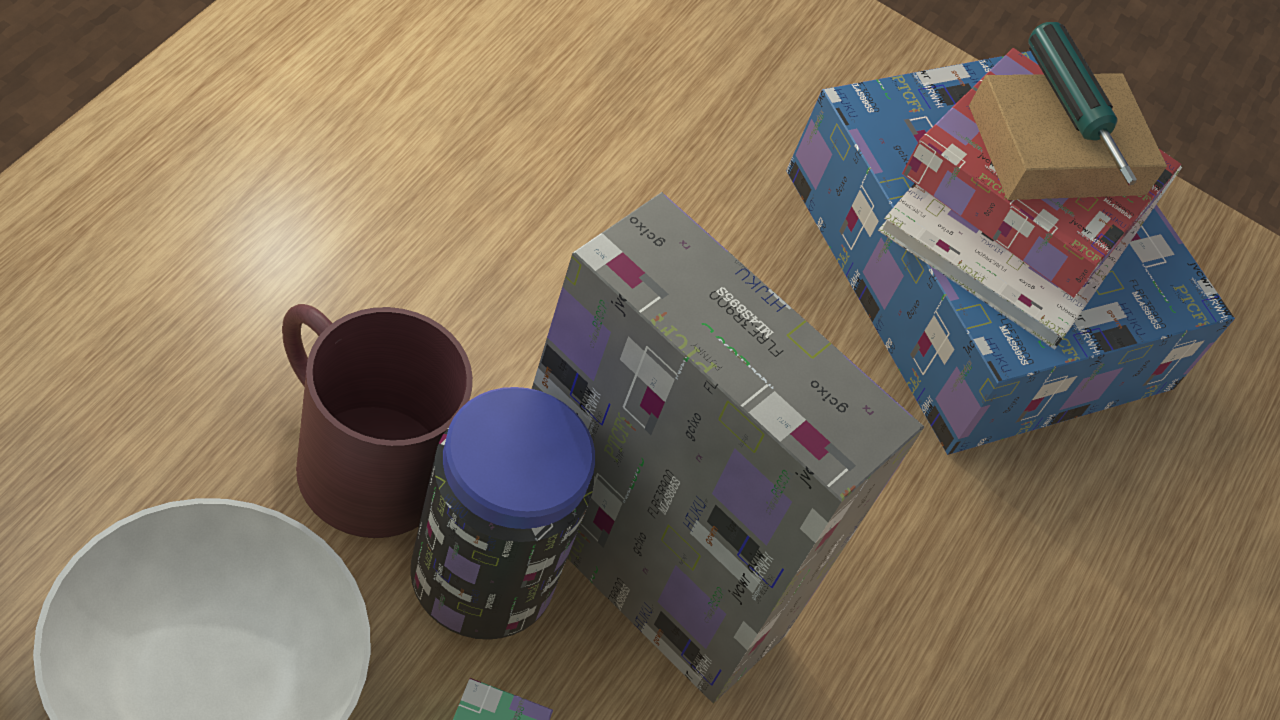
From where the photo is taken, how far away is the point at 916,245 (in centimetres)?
98.3

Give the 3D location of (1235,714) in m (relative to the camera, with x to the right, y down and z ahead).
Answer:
(0.331, 0.197, 0.953)

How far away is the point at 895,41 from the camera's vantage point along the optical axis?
1.202 meters

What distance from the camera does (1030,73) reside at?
1028mm

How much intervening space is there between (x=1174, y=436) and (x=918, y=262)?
0.208m

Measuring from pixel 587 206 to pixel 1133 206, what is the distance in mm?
324

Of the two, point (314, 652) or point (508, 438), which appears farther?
point (314, 652)

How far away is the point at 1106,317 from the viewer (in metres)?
0.991

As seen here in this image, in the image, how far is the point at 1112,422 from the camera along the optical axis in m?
1.051

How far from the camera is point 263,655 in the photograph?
0.846 m

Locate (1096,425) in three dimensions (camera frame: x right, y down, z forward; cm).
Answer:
(27.9, 4.0, 104.7)

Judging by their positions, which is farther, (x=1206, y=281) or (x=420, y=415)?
(x=1206, y=281)

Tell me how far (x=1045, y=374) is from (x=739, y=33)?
35.0cm

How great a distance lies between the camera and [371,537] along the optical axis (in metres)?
0.899

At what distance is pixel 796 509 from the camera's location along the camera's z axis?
2.430 feet

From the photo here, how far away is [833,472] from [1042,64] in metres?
0.370

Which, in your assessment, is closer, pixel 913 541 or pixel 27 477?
pixel 27 477
